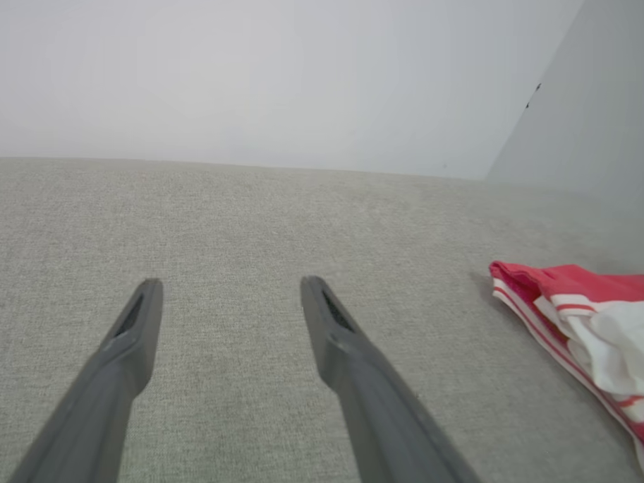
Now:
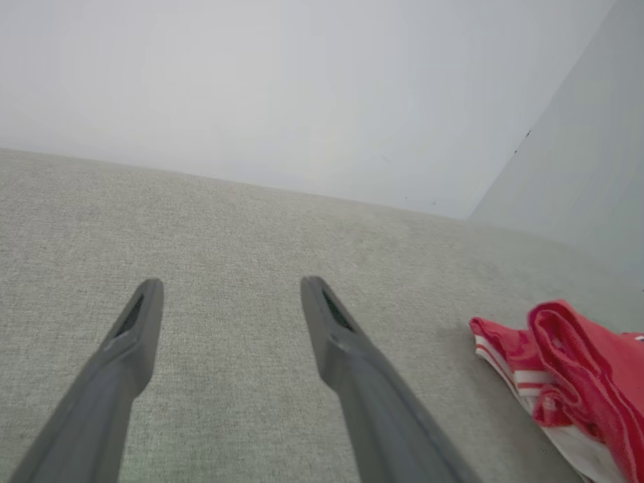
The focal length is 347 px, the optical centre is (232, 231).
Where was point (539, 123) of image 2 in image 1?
[550, 75]
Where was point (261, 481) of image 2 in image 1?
[298, 412]
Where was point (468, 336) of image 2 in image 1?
[481, 283]
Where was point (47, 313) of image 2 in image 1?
[100, 291]
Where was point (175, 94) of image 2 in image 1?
[184, 88]
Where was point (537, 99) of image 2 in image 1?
[544, 51]
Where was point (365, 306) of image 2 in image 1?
[381, 264]
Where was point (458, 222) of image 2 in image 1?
[471, 182]
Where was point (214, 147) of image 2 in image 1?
[226, 135]
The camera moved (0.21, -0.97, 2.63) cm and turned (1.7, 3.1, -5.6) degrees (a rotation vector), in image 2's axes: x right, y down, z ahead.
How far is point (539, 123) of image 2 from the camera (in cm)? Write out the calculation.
Match in image 1: (550, 75)
Lens distortion: too large to triangulate
Depth by eye ~ 63.4 cm
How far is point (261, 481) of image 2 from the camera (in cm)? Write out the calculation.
Match in image 1: (298, 412)
Lens distortion: too large to triangulate
Depth by eye ~ 15.3 cm
